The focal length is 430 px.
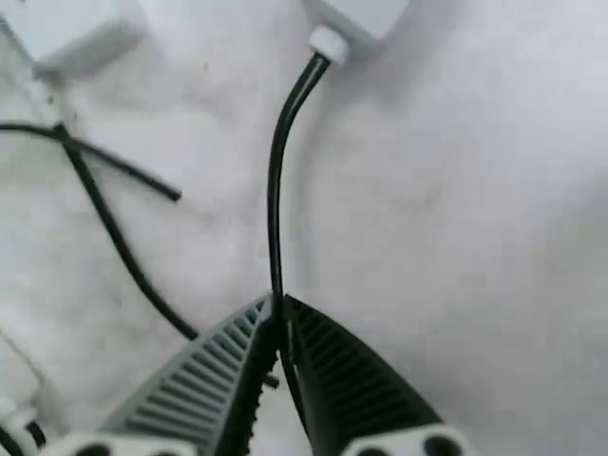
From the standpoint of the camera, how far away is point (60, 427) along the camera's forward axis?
18.3 centimetres

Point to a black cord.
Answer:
(276, 171)

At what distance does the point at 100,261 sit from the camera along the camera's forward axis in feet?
0.49

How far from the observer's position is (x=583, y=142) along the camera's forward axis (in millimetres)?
130

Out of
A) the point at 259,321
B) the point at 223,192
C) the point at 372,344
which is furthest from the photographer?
the point at 372,344

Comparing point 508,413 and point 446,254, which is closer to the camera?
point 446,254

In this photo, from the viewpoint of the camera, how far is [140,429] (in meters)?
0.08

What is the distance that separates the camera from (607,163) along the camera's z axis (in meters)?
0.13

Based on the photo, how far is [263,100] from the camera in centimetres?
12.7

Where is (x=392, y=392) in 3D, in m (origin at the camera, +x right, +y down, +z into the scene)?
(0.020, 0.035, 0.089)

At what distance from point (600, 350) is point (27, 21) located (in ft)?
0.71

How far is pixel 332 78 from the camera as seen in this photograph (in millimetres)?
125

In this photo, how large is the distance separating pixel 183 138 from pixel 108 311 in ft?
0.24

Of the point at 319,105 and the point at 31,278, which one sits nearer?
the point at 319,105

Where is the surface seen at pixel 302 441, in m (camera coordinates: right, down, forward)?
(0.003, 0.090, 0.179)

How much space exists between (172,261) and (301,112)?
0.07 m

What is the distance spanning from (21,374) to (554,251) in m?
0.20

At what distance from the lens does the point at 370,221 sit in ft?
0.47
